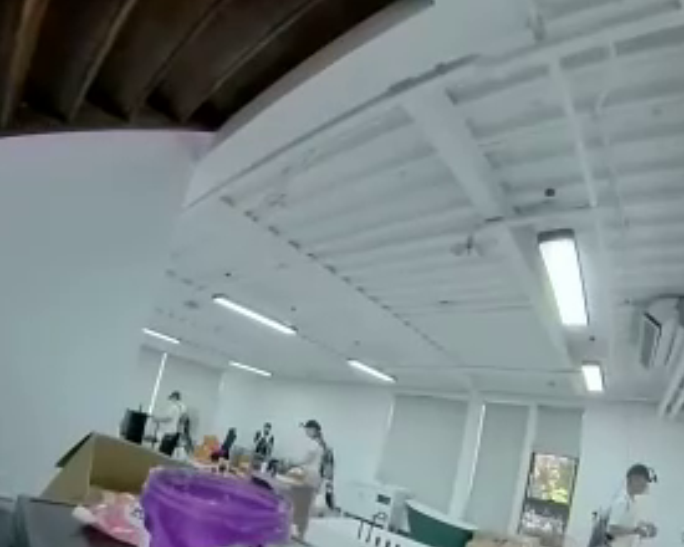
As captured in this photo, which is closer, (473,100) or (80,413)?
(80,413)

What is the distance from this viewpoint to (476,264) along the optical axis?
9.710 feet

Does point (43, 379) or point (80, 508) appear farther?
point (43, 379)

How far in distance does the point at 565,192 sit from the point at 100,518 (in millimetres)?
2485

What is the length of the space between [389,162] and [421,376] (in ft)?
10.88

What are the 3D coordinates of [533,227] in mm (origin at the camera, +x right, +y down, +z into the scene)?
(1186, -311, 2358)

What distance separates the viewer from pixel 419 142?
203.2 centimetres

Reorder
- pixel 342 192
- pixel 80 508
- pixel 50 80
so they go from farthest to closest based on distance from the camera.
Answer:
pixel 342 192, pixel 50 80, pixel 80 508

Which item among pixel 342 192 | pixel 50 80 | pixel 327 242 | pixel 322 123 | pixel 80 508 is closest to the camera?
pixel 80 508

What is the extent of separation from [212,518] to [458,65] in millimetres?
1521

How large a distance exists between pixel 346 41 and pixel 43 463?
2.07 meters

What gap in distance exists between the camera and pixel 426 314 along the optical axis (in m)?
3.88

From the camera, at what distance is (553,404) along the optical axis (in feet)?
14.77

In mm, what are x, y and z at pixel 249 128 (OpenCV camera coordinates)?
(-404, -697, 1732)

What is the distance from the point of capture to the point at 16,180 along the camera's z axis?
1140 millimetres

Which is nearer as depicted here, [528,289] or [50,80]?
[50,80]

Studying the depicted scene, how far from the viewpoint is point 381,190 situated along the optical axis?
2.42m

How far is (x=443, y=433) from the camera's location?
181.23 inches

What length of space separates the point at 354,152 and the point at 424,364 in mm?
3482

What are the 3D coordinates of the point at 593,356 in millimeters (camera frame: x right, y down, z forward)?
(2623, 730, 3650)

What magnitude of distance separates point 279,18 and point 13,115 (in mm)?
1071

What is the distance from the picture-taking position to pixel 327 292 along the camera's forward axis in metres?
3.85

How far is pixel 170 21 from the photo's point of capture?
1096 mm
